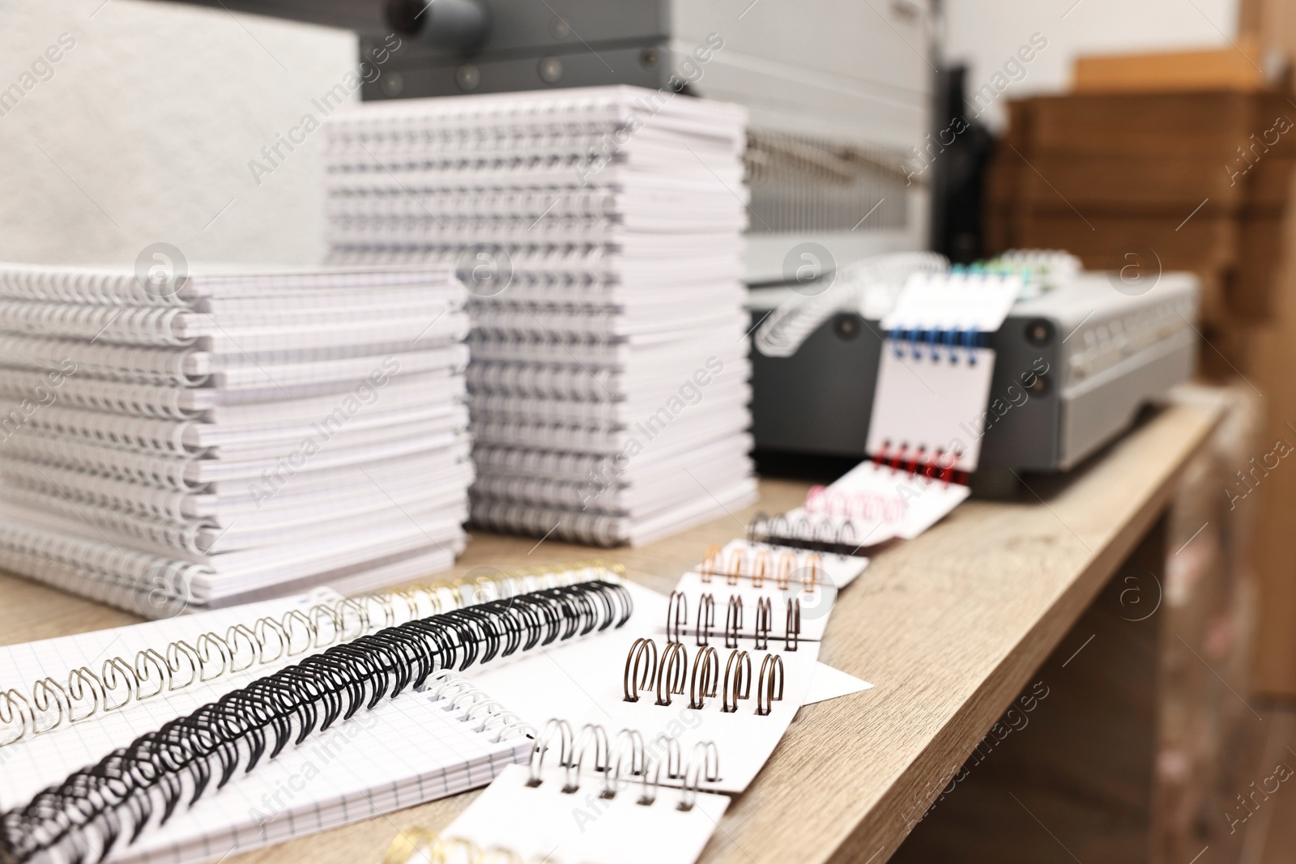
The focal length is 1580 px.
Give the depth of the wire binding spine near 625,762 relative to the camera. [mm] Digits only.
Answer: 415
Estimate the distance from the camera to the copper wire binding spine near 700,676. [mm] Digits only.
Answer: 466
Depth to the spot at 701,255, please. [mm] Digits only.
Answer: 642
